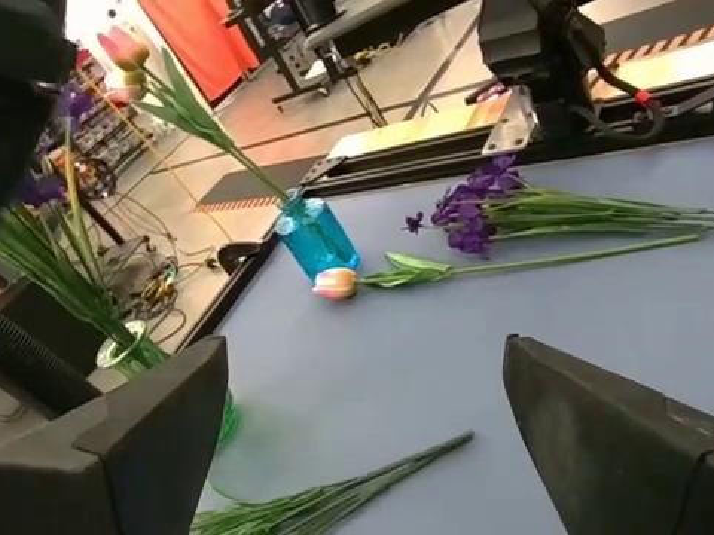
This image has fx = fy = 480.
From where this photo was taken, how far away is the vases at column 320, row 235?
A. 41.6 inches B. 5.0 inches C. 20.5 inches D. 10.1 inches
C
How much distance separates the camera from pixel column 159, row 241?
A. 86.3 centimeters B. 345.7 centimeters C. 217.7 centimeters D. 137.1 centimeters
B
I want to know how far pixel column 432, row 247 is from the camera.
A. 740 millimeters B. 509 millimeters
B
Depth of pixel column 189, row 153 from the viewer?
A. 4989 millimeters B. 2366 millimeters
A
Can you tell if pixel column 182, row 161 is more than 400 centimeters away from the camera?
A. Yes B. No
A
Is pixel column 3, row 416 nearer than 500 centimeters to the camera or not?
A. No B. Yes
B
